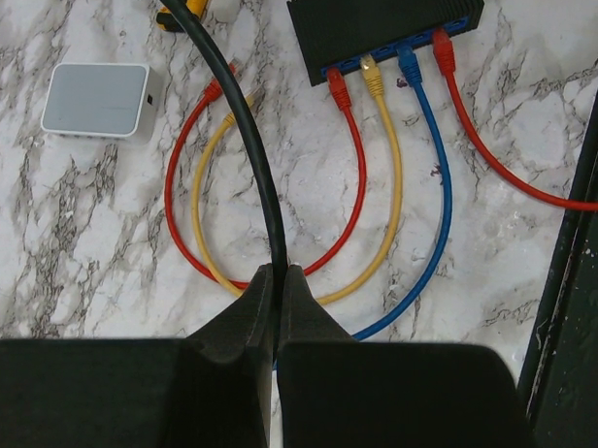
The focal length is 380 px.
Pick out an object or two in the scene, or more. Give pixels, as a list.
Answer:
- black cable [240, 125]

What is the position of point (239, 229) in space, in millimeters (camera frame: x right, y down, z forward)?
(-50, 5, 319)

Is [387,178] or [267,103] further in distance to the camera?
[267,103]

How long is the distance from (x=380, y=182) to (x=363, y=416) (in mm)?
282

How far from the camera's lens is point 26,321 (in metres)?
0.35

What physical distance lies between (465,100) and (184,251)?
0.26 meters

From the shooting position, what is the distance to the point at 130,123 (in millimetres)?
330

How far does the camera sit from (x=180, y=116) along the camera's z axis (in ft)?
1.14

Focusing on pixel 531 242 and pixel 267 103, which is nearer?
pixel 531 242

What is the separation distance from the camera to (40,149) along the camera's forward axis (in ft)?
1.23

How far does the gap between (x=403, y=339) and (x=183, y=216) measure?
0.21 meters

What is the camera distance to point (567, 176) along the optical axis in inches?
10.80

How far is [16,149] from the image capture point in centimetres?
38.0

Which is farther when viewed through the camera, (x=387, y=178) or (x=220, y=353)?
(x=387, y=178)

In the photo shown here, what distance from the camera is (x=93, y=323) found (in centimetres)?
33.2

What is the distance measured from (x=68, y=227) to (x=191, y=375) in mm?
372

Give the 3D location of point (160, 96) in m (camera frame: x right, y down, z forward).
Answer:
(-0.130, -0.120, 0.356)

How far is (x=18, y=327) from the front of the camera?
0.35 meters
